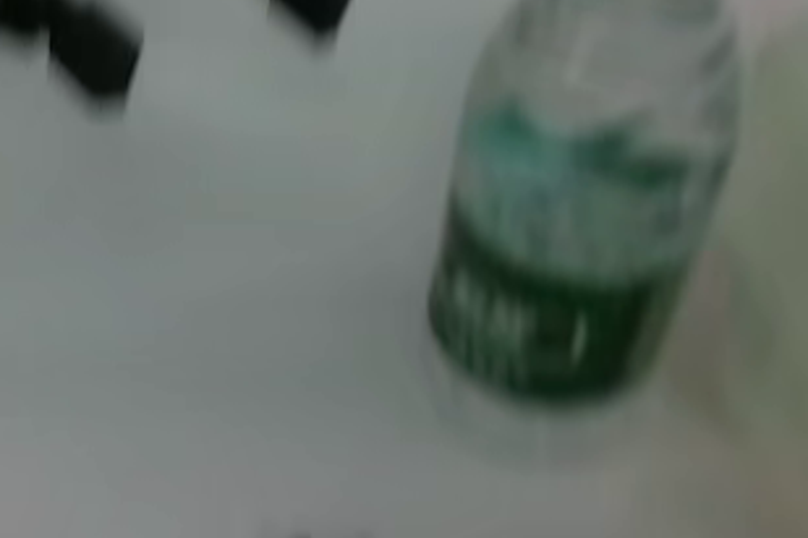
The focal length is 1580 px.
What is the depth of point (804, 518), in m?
0.393
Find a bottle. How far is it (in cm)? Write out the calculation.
Location: (600, 105)
Opposite edges: (468, 98), (733, 145)
Size in pixels = √((733 - 468)² + (145 - 98)²) = 269 px
Actual size ≈ 5.6 cm
Distance = focal length × actual size / size in pixels = 1580 × 5.6 / 269 = 32.9 cm
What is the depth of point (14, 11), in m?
0.363
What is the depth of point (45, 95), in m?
0.497
